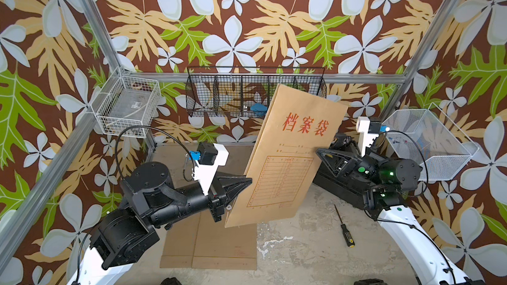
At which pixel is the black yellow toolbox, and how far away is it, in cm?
(348, 187), 92.1 cm
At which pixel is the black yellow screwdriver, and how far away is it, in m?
(348, 238), 0.880 m
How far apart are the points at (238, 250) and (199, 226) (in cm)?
18.9
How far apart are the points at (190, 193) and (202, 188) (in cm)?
2.4
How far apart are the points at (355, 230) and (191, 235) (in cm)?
66.4
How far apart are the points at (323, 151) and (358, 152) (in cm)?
8.7
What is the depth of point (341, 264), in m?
0.840
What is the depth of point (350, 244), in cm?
86.6
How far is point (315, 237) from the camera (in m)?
0.918
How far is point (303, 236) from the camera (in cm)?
92.3
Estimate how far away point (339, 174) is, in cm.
53.2
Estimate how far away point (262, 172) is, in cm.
49.0
